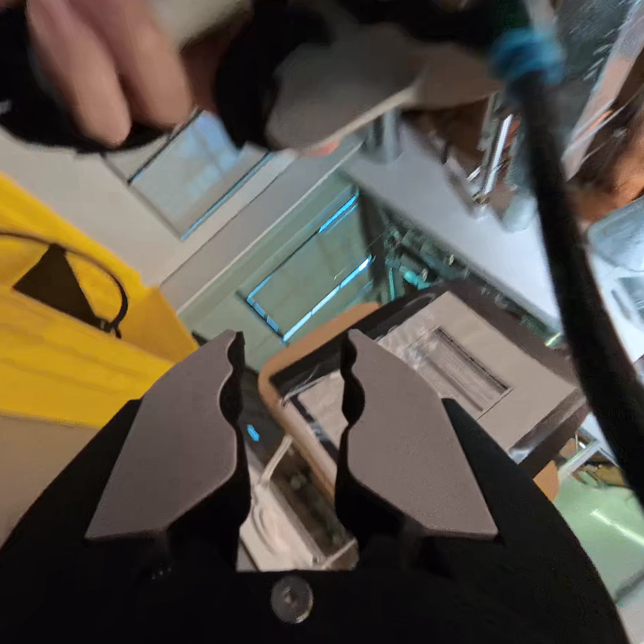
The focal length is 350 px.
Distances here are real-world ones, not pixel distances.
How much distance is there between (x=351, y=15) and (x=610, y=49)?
225.7 centimetres

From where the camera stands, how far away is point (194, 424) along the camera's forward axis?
8.1 centimetres

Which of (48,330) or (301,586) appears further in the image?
(48,330)

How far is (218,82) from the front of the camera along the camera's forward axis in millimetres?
126

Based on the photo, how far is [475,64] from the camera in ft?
0.355

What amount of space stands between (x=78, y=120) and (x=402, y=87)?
0.100 meters

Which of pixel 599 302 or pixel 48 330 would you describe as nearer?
pixel 599 302

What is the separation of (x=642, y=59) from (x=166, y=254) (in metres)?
3.452

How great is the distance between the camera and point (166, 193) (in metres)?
3.076

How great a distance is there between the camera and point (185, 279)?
3482 mm

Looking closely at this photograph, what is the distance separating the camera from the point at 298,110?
0.395 feet

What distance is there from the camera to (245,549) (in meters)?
0.381

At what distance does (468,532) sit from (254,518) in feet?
1.482

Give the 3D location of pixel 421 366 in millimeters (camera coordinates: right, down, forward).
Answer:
(131, 64, 482)

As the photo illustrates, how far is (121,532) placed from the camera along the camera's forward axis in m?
0.057

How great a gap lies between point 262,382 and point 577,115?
92.08 inches

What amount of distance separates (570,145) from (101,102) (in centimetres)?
265.6

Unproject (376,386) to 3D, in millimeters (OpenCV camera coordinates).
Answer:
(15, 19, 98)

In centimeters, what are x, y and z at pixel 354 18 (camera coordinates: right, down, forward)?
(0.9, -9.4, 12.2)

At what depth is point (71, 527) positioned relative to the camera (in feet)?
0.186
